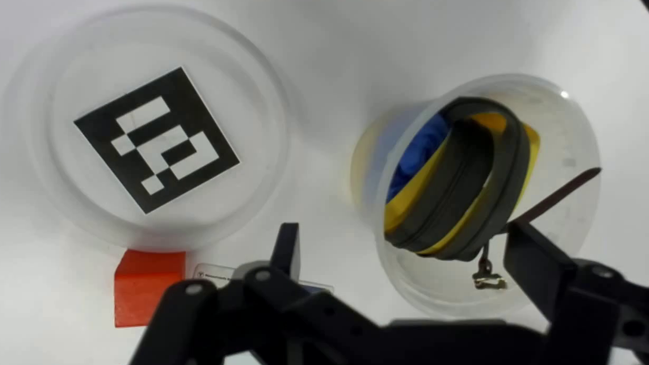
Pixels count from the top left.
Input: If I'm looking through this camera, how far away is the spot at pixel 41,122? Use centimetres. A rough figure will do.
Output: 18 centimetres
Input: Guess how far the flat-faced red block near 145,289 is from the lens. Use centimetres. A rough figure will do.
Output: 18 centimetres
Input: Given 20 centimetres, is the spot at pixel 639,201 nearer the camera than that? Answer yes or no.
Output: no
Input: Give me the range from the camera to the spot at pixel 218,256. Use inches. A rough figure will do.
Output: 9 inches
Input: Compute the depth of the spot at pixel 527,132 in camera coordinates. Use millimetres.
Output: 179 millimetres
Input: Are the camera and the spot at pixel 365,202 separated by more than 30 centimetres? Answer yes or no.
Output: no
